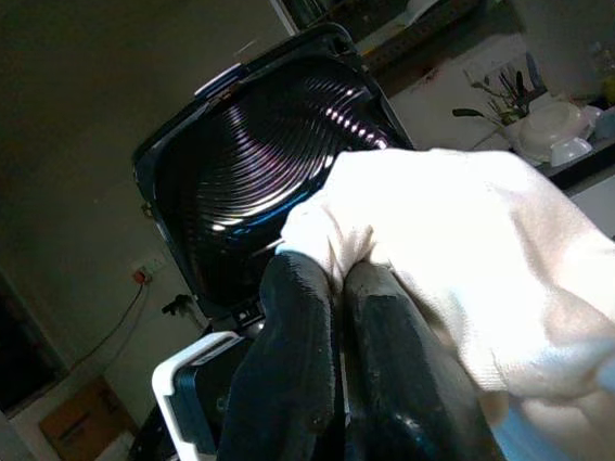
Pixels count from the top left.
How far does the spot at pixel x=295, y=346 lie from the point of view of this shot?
Approx. 63 mm
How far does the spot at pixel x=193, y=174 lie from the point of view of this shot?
Approx. 921 mm
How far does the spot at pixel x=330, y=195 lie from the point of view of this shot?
Approx. 103 mm
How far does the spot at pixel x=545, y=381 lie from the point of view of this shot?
Approx. 75 mm
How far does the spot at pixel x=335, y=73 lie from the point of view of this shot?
Approx. 801 mm
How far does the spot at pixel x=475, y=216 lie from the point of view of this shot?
Approx. 93 mm
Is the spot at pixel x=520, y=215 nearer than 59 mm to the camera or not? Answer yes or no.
No
